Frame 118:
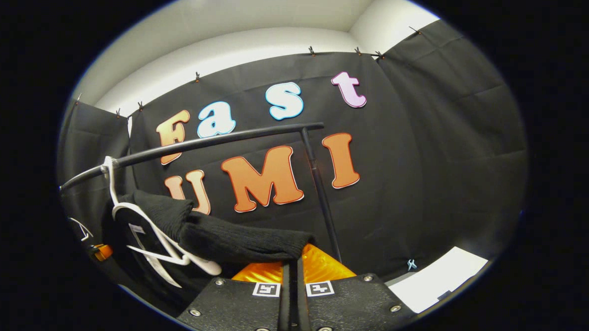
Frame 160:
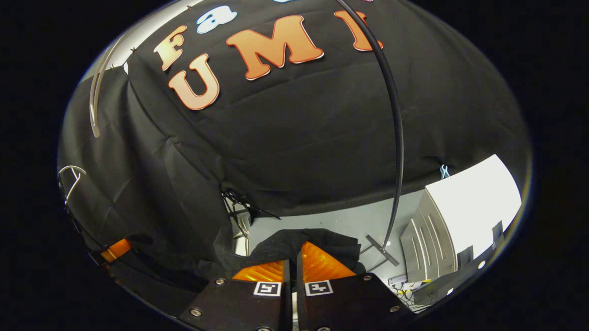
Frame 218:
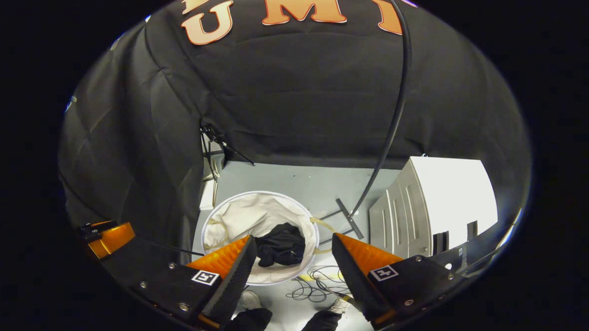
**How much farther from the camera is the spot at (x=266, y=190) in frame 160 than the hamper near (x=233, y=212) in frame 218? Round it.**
48 cm

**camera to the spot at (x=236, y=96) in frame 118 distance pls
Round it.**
90 cm

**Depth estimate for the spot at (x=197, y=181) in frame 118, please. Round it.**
81 cm

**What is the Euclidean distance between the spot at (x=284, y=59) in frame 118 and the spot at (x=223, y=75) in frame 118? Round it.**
49 cm

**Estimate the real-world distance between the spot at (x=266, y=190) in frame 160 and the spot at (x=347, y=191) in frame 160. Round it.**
58 cm

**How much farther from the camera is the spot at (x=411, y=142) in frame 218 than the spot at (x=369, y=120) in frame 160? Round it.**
15 cm

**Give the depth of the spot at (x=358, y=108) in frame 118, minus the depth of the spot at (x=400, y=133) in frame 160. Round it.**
60 cm

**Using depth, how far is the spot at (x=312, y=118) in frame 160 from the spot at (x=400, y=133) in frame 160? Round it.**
54 cm

